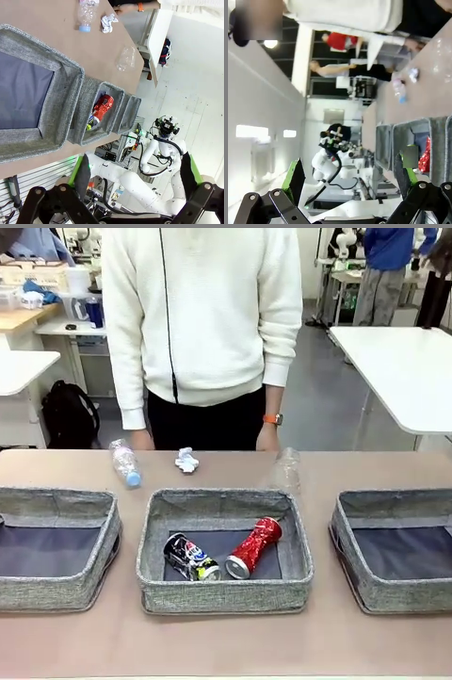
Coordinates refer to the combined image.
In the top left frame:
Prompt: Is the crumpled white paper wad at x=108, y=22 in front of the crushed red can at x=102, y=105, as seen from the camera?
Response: yes

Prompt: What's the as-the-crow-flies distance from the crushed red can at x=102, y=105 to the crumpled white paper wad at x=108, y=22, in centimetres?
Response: approx 32.7 cm

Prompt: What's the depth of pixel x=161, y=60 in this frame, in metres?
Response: Estimated at 2.511 m.

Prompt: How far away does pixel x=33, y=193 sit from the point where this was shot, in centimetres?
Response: Roughly 8.9 cm from the viewpoint.

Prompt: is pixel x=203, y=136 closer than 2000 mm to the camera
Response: no

